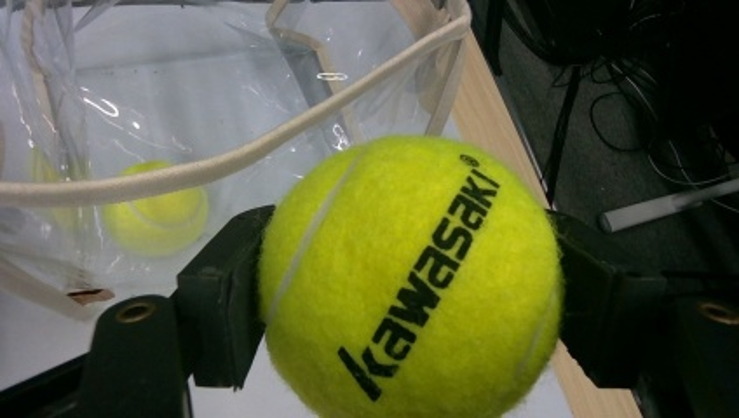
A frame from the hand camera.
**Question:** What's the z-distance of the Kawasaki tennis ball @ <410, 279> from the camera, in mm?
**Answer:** Its depth is about 64 millimeters.

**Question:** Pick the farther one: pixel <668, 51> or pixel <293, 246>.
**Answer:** Pixel <668, 51>.

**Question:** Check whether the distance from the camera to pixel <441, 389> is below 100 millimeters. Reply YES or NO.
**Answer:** YES

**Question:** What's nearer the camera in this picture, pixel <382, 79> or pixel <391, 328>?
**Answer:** Looks like pixel <391, 328>.

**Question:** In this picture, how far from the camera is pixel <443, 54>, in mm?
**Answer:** Close to 204 millimeters.

